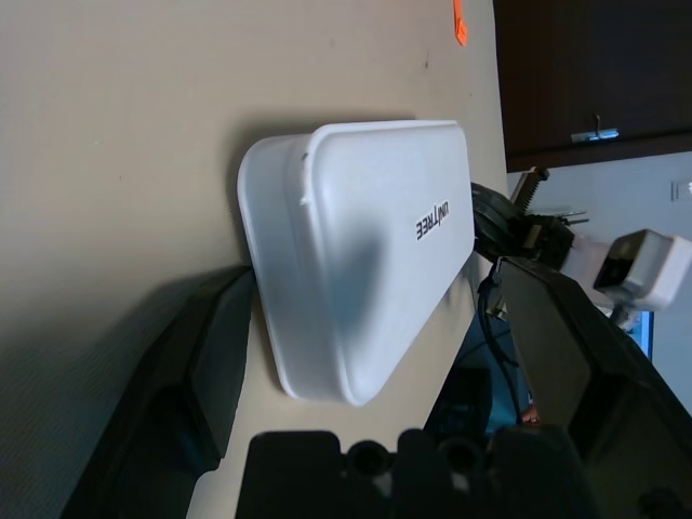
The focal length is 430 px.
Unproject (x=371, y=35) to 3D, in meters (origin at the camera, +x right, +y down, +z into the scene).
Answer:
(0.013, -0.117, 0.220)

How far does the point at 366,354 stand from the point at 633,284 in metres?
0.214

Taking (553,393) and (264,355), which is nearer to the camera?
(553,393)

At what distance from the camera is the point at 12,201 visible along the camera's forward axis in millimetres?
76

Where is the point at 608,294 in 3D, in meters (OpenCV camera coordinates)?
(0.176, 0.022, 0.285)

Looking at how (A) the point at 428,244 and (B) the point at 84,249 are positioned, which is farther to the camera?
(A) the point at 428,244

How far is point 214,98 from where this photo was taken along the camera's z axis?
121 mm

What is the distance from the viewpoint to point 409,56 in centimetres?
27.5

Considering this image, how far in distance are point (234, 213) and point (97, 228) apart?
0.043 meters

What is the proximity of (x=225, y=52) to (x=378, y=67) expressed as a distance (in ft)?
0.408

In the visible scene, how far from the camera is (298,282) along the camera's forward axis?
0.124 metres

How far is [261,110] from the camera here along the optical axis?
140 mm

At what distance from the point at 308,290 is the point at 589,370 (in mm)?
74

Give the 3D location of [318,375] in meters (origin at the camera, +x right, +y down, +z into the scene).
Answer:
(-0.009, 0.036, 0.134)

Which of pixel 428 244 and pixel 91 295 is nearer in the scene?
pixel 91 295

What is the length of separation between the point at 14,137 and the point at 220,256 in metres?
0.056

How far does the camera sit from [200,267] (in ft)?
0.383

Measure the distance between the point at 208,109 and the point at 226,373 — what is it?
72 mm

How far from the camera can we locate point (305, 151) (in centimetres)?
11.3

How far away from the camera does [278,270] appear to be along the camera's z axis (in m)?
0.126

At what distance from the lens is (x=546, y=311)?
94 mm

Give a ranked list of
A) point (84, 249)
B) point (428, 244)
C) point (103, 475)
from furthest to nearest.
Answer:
point (428, 244), point (84, 249), point (103, 475)

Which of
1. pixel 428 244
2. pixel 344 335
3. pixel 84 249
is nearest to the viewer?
pixel 84 249
